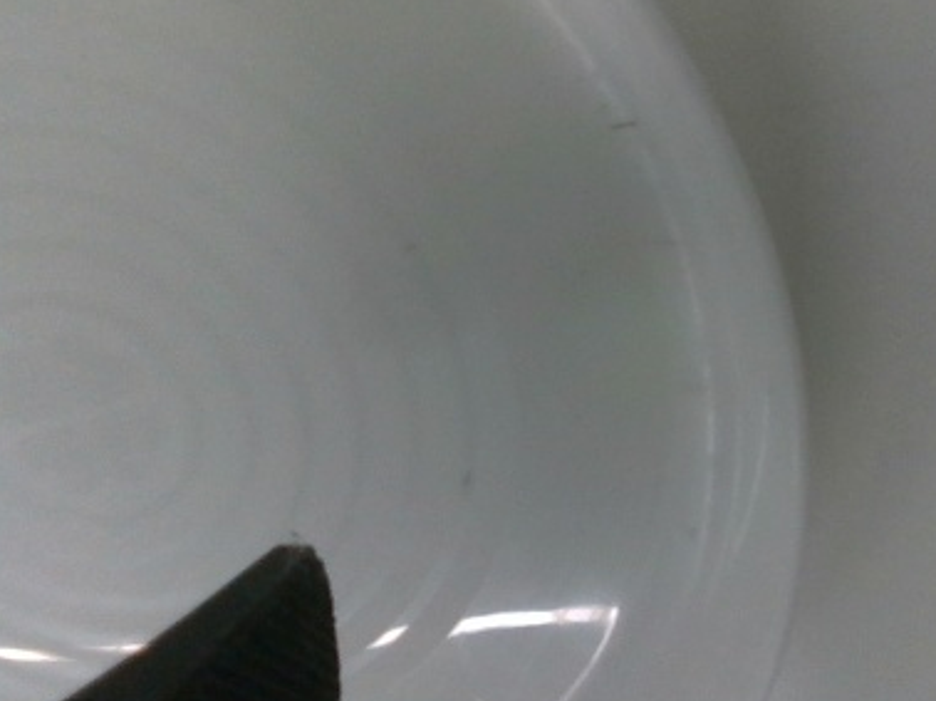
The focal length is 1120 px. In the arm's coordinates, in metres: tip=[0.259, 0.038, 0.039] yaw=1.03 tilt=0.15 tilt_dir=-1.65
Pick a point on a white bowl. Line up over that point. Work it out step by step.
White bowl: pixel (295, 253)
Going straight down, the gripper lands at: (702, 436)
Gap right in the picture ≈ -0.055 m
Gap up in the picture ≈ 0.027 m
Picture right, in the arm's axes = (cos(yaw), sin(yaw)) = (cos(1.03), sin(1.03)) = (0.515, 0.857)
Picture up, in the arm's axes = (-sin(yaw), cos(yaw)) = (-0.857, 0.515)
Move = gap right × picture right + gap up × picture up = -0.055 × (0.515, 0.857) + 0.027 × (-0.857, 0.515) = (-0.051, -0.033) m
Goal = tip + move = (0.259, 0.038) + (-0.051, -0.033) = (0.208, 0.005) m
Distance to move = √((-0.051)² + (-0.033)²) = 0.061 m
Lined up already (within 0.02 m)? 0.061 ≥ 0.02, so no
